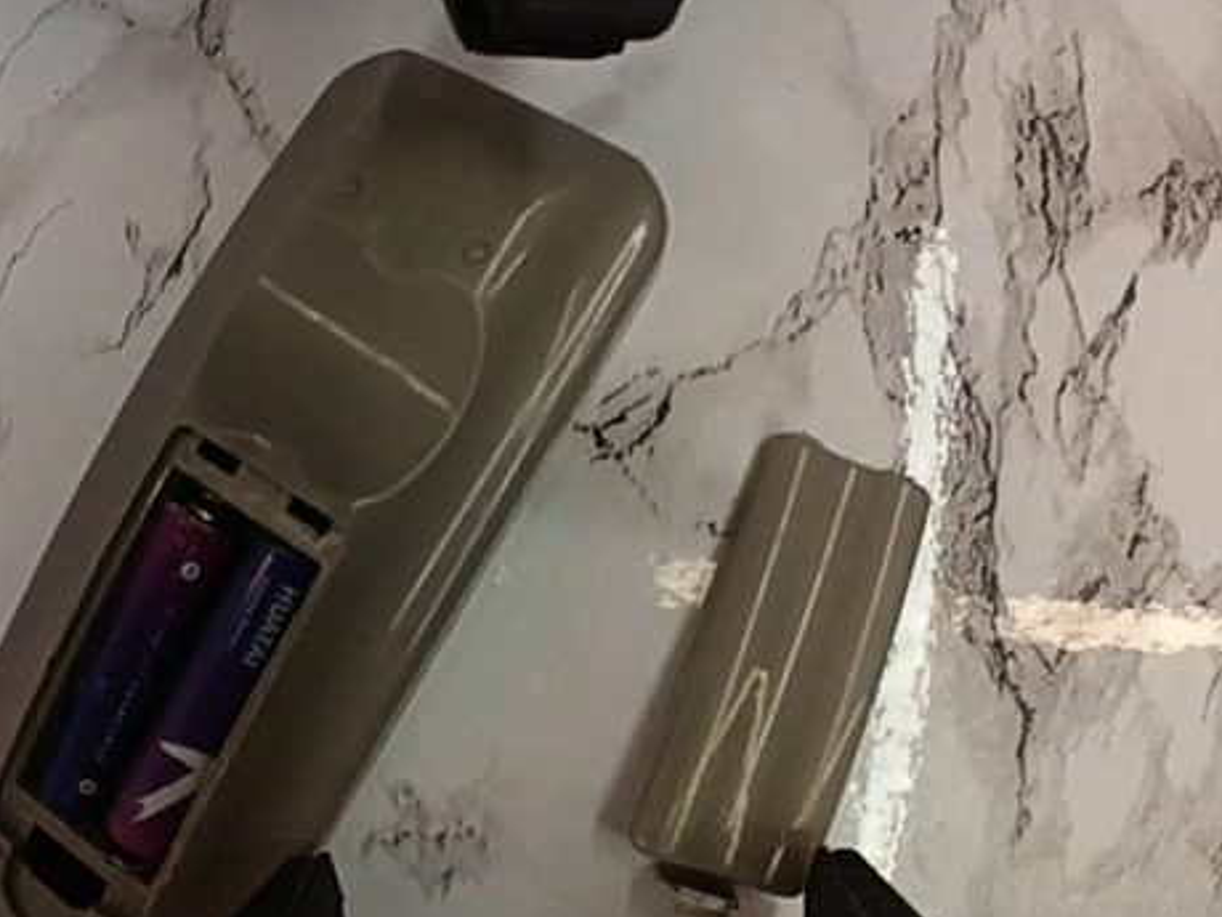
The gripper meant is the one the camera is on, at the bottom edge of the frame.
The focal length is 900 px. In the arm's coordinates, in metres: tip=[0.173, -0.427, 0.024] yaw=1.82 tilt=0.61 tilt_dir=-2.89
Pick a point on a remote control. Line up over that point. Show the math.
Remote control: pixel (415, 309)
Where the gripper would land: (574, 868)
Offset right in the picture: about -0.016 m
Offset up in the picture: about 0.067 m
Picture right, in the arm's axes = (cos(yaw), sin(yaw)) = (cos(1.82), sin(1.82)) = (-0.247, 0.969)
Picture up, in the arm's axes = (-sin(yaw), cos(yaw)) = (-0.969, -0.247)
Move = offset right * picture right + offset up * picture up = -0.016 * (-0.247, 0.969) + 0.067 * (-0.969, -0.247) = (-0.061, -0.032) m
Target = tip + move = (0.173, -0.427) + (-0.061, -0.032) = (0.112, -0.459) m
Length of the move = sqrt((-0.061)^2 + (-0.032)^2) = 0.069 m
Already lined up (within 0.02 m)? 0.069 >= 0.02, so no
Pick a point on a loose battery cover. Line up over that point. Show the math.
Loose battery cover: pixel (782, 671)
Where the gripper would land: (574, 868)
Offset right in the picture: about 0.026 m
Offset up in the picture: about 0.025 m
Picture right, in the arm's axes = (cos(yaw), sin(yaw)) = (cos(1.82), sin(1.82)) = (-0.247, 0.969)
Picture up, in the arm's axes = (-sin(yaw), cos(yaw)) = (-0.969, -0.247)
Move = offset right * picture right + offset up * picture up = 0.026 * (-0.247, 0.969) + 0.025 * (-0.969, -0.247) = (-0.031, 0.019) m
Target = tip + move = (0.173, -0.427) + (-0.031, 0.019) = (0.142, -0.408) m
Length of the move = sqrt((-0.031)^2 + 0.019^2) = 0.036 m
Already lined up (within 0.02 m)? 0.036 >= 0.02, so no
